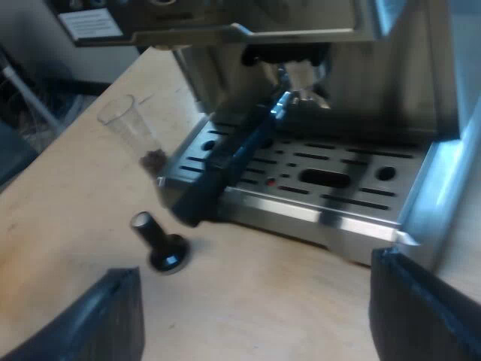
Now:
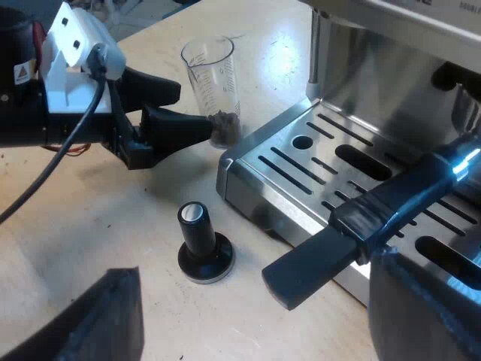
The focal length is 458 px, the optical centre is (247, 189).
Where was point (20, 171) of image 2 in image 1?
[12, 258]
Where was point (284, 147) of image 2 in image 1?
[196, 154]
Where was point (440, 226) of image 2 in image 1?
[312, 160]
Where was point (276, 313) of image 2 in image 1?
[231, 271]
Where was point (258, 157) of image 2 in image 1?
[180, 167]
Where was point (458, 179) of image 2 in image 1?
[276, 115]
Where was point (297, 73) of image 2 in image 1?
hidden
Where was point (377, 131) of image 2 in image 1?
hidden
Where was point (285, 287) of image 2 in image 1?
[185, 213]
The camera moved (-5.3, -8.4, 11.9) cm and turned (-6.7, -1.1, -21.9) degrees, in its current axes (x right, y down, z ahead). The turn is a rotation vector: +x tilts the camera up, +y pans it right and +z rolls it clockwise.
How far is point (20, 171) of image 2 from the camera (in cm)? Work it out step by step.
Same point in image 1: (12, 258)
Lens distortion: small
Without the rotation = (12, 258) rotated by (6.7, 1.1, 21.9) degrees = (24, 115)
Disparity in y = 115 − 171 = -56 px
Pixels from centre = 115 − 189 = -74 px
Depth = (focal length × move down − pixels from centre × move ahead) ÷ disparity = (458 × (-8.4) − (-74) × 11.9) ÷ (-56) = (-3847.2 − (-880.6)) ÷ (-56) = -2966.6 ÷ (-56) = 53.0 cm
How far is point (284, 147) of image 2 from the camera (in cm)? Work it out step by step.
Same point in image 1: (196, 154)
Lens distortion: small
Without the rotation = (196, 154) rotated by (6.7, 1.1, 21.9) degrees = (231, 86)
Disparity in y = 86 − 147 = -61 px
Pixels from centre = 86 − 189 = -103 px
Depth = (focal length × move down − pixels from centre × move ahead) ÷ disparity = (458 × (-8.4) − (-103) × 11.9) ÷ (-61) = (-3847.2 − (-1225.7)) ÷ (-61) = -2621.5 ÷ (-61) = 43.0 cm
